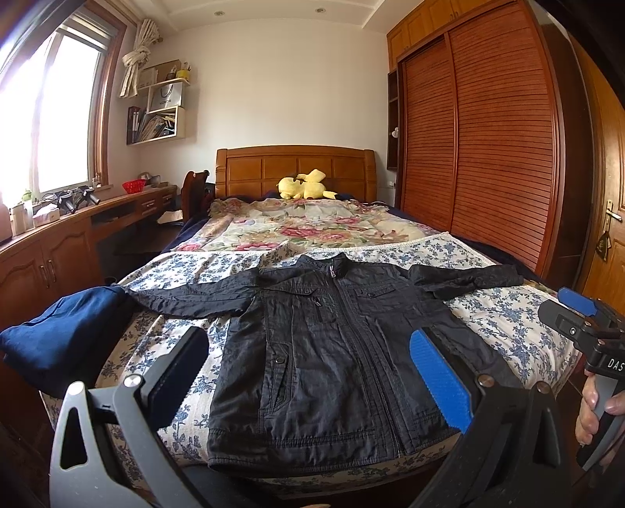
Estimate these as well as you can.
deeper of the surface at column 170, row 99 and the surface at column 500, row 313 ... The surface at column 170, row 99.
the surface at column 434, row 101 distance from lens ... 1.20 m.
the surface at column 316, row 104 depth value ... 1.89 m.
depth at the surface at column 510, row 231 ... 0.80 m.
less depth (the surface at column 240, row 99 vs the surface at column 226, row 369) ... The surface at column 226, row 369.
